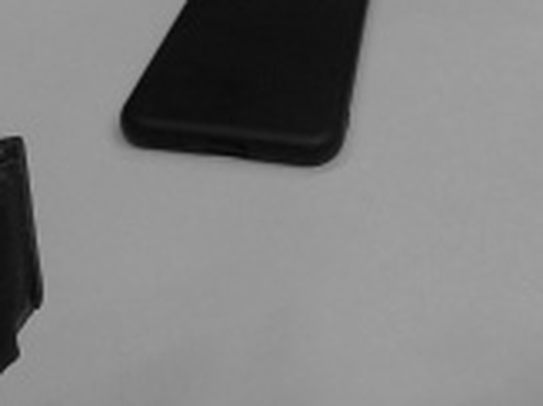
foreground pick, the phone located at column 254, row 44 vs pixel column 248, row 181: pixel column 248, row 181
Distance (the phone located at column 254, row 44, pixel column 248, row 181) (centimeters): 7
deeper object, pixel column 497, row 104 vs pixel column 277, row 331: pixel column 497, row 104
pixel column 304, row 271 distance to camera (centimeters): 21
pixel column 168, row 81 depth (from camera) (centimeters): 26
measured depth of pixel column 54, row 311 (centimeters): 20
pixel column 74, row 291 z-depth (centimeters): 21
